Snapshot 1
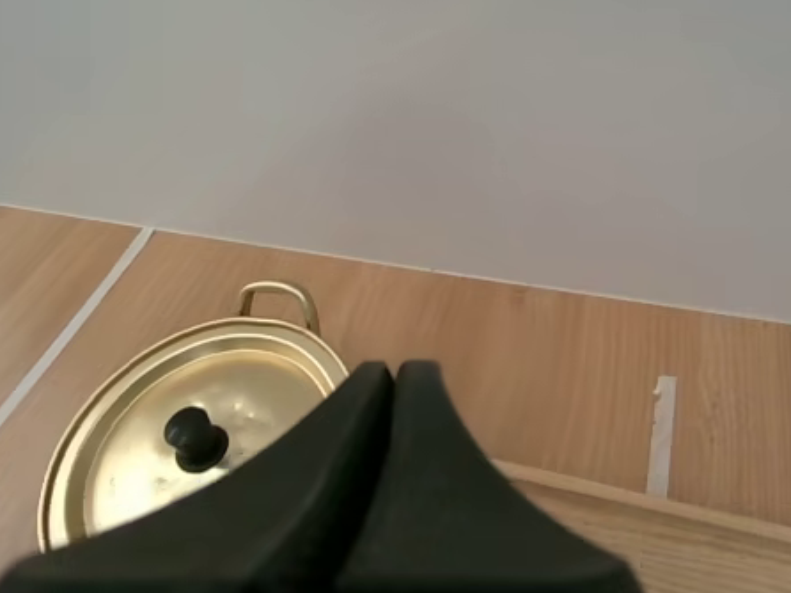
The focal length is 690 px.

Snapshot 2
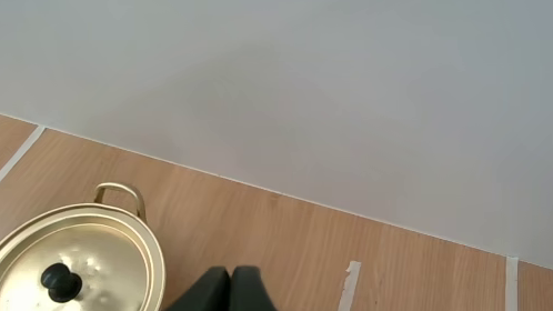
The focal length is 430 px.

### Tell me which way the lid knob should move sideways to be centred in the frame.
right

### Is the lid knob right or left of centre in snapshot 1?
left

